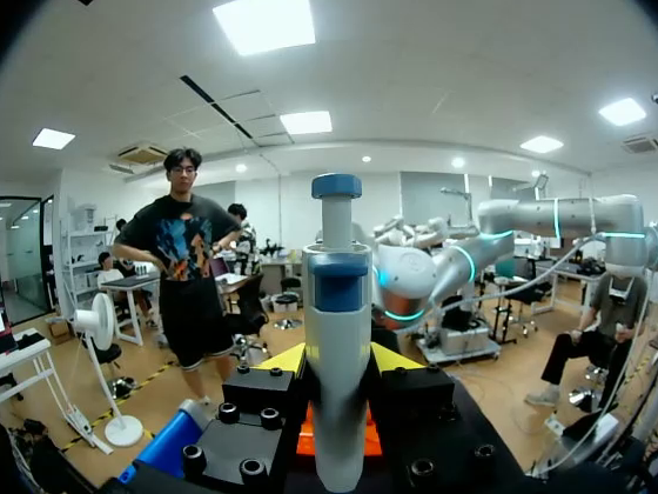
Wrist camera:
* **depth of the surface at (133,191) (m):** 4.05
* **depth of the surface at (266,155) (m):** 3.84
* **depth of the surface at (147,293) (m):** 3.05
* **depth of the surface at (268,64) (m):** 1.61
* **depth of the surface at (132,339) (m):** 2.22
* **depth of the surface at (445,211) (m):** 5.11
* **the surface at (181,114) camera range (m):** 2.14
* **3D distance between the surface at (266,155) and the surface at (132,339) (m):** 3.40
